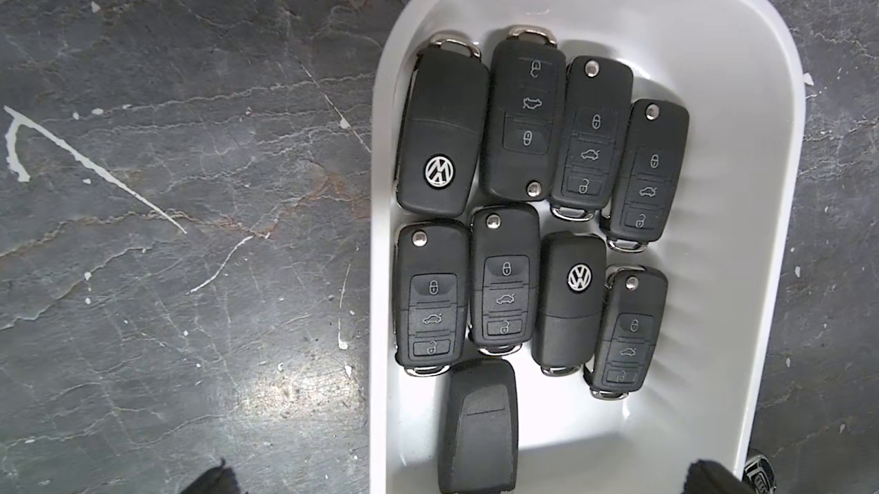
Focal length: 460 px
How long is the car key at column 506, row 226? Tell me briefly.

close to 6.8 cm

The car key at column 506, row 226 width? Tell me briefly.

It measures about 3.0 cm.

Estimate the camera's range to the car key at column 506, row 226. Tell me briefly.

The camera is 20.4 cm from the car key at column 506, row 226.

